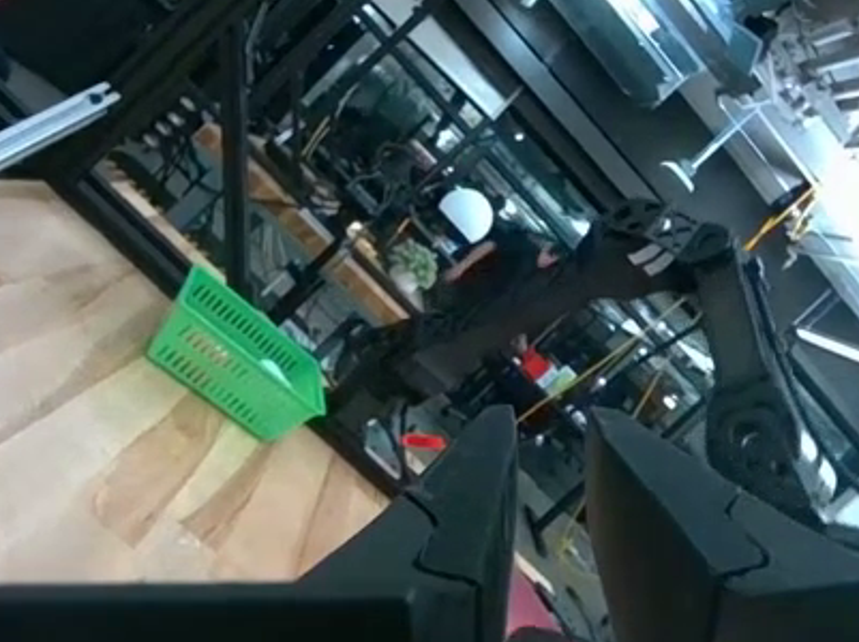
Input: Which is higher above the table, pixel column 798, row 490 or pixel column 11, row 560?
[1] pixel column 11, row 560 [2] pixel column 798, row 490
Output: [2]
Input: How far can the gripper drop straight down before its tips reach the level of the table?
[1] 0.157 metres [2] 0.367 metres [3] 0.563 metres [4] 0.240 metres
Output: [4]
